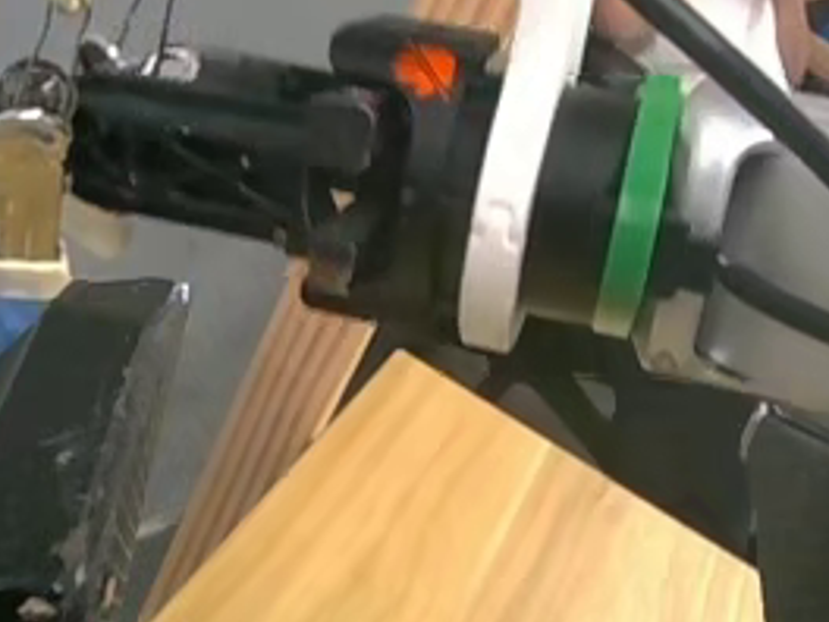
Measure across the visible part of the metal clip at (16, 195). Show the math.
Actual size ≈ 4.2 cm
Opposite edges: (13, 297), (22, 61)
Apparent size = √((22 - 13)² + (297 - 61)²) = 236 px
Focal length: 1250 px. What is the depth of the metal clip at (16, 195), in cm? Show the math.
Distance = focal length · actual size / apparent size = 1250 · 4.2 / 236 = 22.2 cm
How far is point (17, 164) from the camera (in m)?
0.218
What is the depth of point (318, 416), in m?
0.642
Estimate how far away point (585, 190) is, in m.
0.225
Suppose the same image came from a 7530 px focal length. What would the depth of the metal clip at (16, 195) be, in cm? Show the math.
Distance = focal length · actual size / apparent size = 7530 · 4.2 / 236 = 134.0 cm
